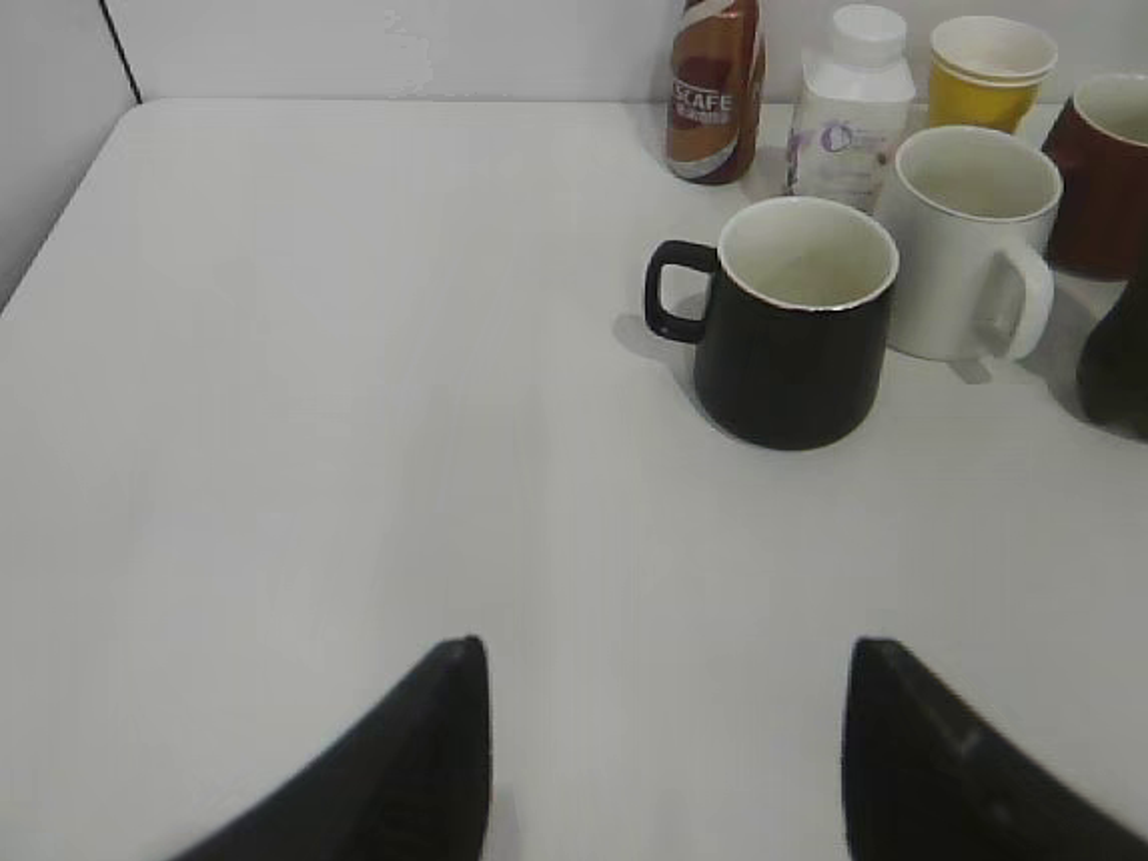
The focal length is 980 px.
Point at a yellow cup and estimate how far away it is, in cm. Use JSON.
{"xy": [992, 69], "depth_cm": 58.7}
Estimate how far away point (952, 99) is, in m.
0.569
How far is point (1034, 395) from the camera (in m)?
0.491
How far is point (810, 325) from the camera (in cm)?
40.5
